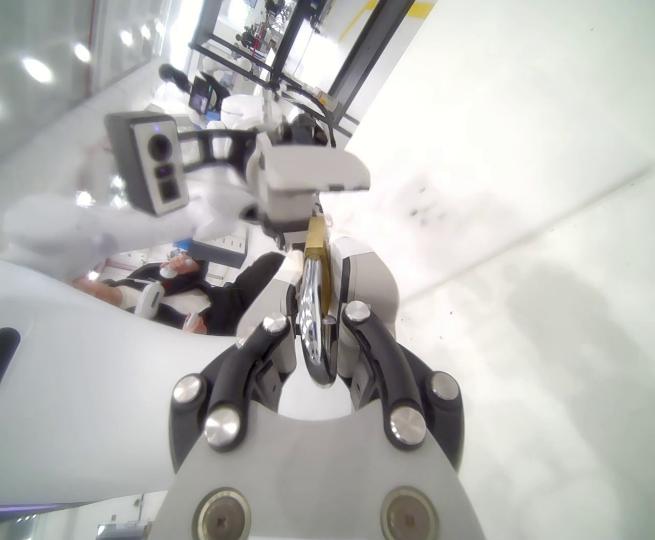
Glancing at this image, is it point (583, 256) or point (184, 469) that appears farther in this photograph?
point (583, 256)

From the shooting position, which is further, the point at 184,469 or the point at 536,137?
the point at 536,137

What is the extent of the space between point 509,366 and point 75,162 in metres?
5.569

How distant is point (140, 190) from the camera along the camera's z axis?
6.98 inches

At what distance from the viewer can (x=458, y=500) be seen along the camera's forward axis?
4.4 cm

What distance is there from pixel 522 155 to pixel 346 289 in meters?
0.267

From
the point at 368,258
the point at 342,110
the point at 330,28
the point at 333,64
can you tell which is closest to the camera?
the point at 368,258

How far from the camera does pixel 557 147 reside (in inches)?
8.26

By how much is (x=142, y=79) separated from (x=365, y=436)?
6263 millimetres

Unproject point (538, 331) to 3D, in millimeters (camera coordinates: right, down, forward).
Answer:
(176, 59, 192)

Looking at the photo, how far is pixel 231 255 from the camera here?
332.7 cm

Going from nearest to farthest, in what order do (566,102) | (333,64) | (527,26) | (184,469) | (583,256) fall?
1. (184,469)
2. (583,256)
3. (566,102)
4. (527,26)
5. (333,64)

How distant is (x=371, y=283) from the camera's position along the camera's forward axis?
9.1 cm

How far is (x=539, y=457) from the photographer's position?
6.55 inches

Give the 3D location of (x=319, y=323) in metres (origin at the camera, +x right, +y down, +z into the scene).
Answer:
(-0.002, 0.024, 0.092)

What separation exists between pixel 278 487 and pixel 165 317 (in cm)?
115.9

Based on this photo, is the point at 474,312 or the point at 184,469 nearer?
the point at 184,469

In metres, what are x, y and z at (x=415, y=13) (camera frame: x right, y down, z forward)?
(0.375, -1.001, 0.936)

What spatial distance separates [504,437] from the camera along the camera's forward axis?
190mm

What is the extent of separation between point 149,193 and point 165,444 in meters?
0.285

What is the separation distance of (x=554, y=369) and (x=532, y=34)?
0.352 metres

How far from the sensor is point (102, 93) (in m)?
3.893

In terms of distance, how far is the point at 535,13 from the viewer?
0.247 metres
